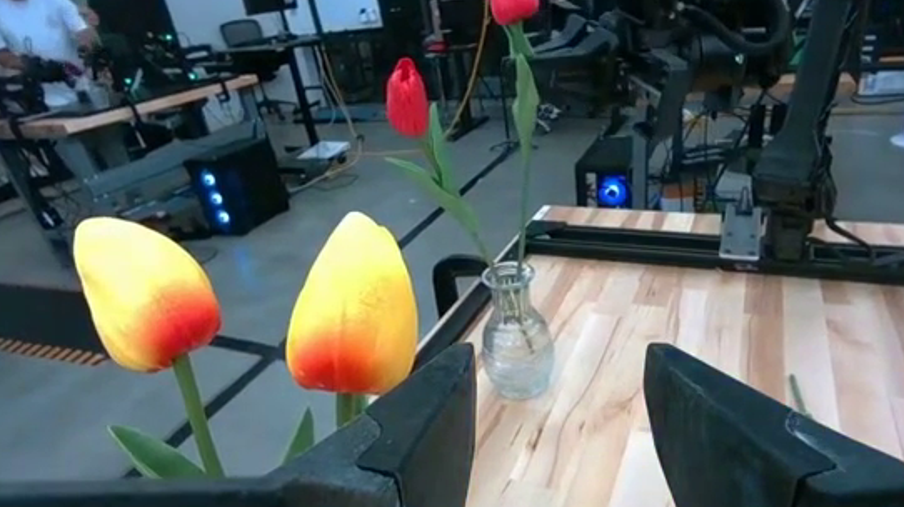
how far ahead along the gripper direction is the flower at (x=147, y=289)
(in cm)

3.7cm

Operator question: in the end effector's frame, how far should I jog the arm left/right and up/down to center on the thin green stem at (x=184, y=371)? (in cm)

10.3cm to the left, 2.2cm down

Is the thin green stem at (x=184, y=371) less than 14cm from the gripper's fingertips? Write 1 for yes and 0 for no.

1

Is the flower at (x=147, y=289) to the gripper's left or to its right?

Left

